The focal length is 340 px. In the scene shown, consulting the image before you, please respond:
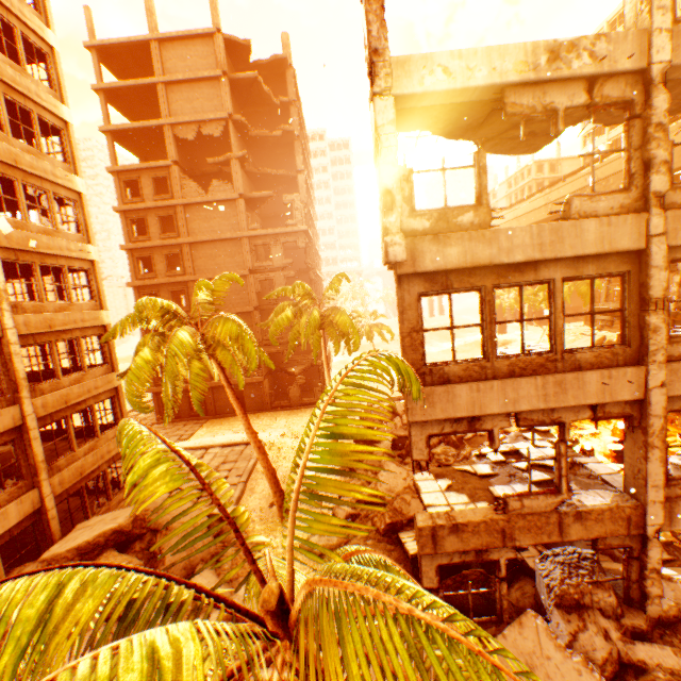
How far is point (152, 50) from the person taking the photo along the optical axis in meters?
26.8

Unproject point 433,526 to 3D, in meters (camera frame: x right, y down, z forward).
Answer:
(1.99, 3.98, 7.29)

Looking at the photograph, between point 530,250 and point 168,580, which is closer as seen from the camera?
point 168,580

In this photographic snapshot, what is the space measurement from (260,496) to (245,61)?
35024 mm

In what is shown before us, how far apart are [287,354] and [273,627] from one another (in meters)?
20.2

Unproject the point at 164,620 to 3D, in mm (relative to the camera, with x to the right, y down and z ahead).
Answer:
(-1230, 1959, 2379)

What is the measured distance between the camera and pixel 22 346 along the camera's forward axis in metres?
12.0

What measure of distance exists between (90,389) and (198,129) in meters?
23.3

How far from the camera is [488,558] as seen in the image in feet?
24.7

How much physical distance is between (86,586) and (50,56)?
21362mm

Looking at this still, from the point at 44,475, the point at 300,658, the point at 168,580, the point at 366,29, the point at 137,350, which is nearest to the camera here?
the point at 300,658

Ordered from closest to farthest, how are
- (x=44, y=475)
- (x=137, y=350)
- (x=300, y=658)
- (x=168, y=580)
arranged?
(x=300, y=658), (x=168, y=580), (x=44, y=475), (x=137, y=350)

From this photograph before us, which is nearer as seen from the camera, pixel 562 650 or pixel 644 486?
pixel 562 650

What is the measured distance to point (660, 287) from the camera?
21.7 ft

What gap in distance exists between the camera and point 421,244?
6559 millimetres

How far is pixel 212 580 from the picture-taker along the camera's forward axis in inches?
421

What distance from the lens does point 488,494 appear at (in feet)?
27.0

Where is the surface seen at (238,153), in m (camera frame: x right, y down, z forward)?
(-8.25, -15.16, 27.64)

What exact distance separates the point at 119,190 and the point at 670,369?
35.3 m

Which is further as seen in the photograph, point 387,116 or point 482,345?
point 482,345

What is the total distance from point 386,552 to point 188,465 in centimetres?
1076

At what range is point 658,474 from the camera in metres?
7.09

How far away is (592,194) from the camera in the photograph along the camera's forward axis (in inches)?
261
